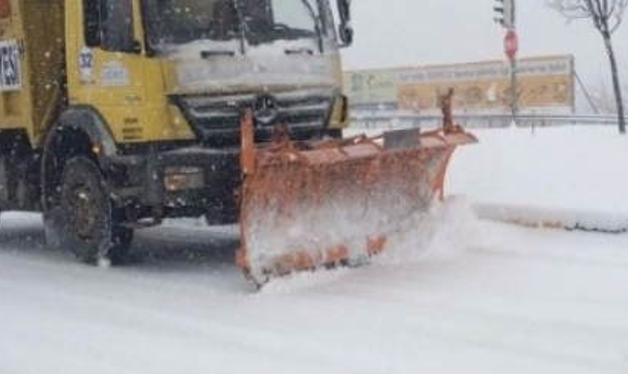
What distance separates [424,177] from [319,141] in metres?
1.10

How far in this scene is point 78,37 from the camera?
996cm

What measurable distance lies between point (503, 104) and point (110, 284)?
3116 cm

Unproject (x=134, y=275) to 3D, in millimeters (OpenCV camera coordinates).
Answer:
(-1547, 765, 9821)

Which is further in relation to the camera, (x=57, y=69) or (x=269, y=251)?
(x=57, y=69)

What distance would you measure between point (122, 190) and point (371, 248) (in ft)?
7.08

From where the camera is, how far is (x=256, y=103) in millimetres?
9487

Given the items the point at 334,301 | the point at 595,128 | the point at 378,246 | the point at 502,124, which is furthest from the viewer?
the point at 502,124

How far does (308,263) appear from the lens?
9.07 metres

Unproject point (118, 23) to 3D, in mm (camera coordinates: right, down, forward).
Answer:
(-1638, -1364, 9526)

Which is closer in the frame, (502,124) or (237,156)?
(237,156)

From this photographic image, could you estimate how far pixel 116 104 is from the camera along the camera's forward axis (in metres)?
9.58

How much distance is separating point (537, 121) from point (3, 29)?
2420 centimetres

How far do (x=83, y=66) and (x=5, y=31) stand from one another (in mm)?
1319

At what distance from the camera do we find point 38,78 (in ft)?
34.7

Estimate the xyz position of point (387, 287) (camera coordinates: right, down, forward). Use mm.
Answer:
(562, 764, 8586)

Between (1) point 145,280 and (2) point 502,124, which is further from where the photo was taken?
(2) point 502,124

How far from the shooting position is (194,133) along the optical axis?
932 cm

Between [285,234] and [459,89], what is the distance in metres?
33.6

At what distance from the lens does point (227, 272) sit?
9.87 meters

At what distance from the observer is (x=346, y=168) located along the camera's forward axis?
9.47 metres

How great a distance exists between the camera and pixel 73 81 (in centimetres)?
1014

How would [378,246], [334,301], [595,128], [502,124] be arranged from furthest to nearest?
[502,124]
[595,128]
[378,246]
[334,301]
